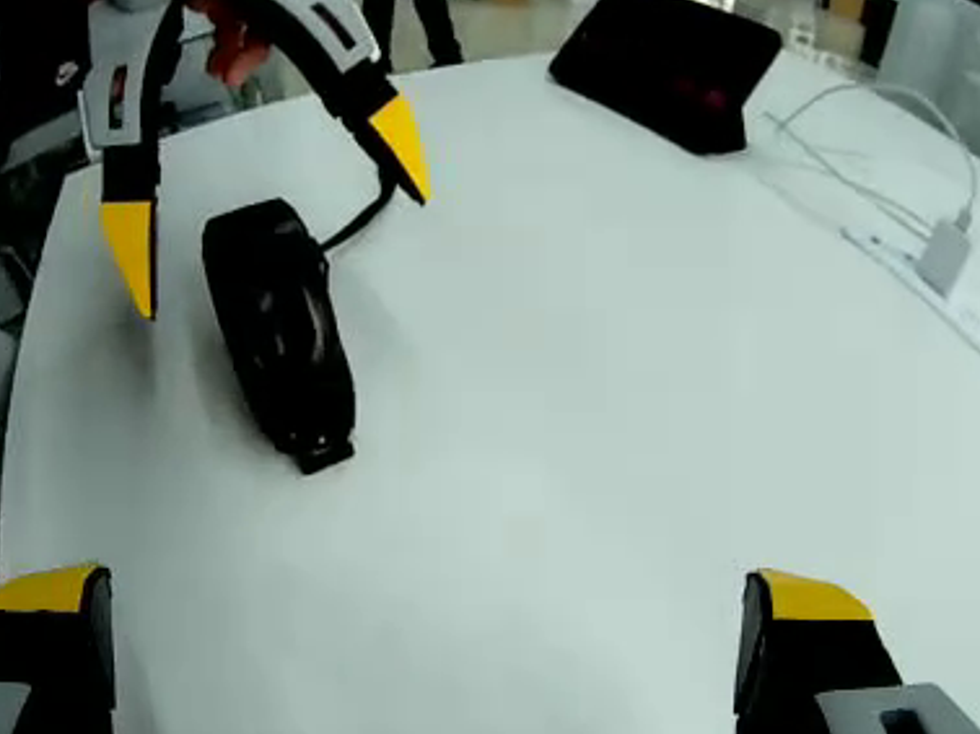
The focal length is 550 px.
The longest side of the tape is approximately 113 mm.
